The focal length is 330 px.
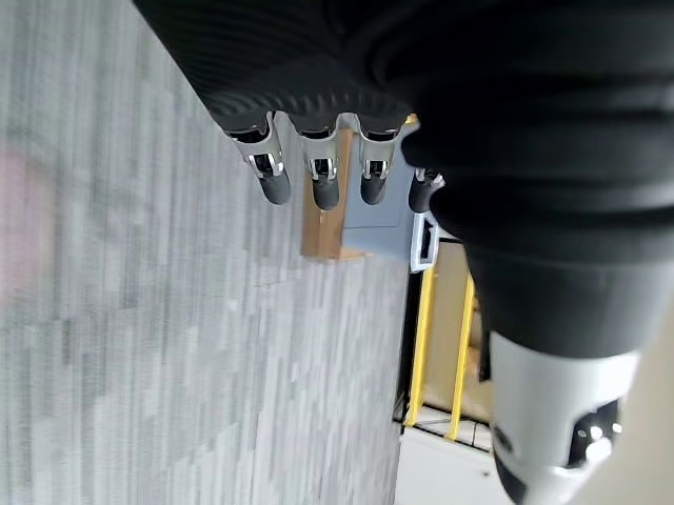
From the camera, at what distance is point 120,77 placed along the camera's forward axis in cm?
51.7

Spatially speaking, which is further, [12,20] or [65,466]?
[65,466]

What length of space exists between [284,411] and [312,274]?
18.49 inches

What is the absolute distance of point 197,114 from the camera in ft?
2.120

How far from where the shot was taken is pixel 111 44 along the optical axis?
1.633 ft

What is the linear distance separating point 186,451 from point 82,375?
1.123ft

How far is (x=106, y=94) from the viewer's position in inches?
19.85

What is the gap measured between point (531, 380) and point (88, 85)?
2.150 ft

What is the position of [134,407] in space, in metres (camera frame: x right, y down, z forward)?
(-0.397, 0.258, 0.626)

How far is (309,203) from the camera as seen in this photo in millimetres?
1023

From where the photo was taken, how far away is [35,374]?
0.478 meters

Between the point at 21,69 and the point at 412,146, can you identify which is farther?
the point at 21,69

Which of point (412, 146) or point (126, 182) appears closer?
point (412, 146)

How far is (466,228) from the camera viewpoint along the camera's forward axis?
0.061 m

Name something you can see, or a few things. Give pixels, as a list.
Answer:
- box [380, 210]

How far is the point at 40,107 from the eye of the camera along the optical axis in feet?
1.428

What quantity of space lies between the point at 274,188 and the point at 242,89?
91 millimetres

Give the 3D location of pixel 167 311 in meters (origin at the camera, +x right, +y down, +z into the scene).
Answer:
(-0.353, 0.081, 0.662)
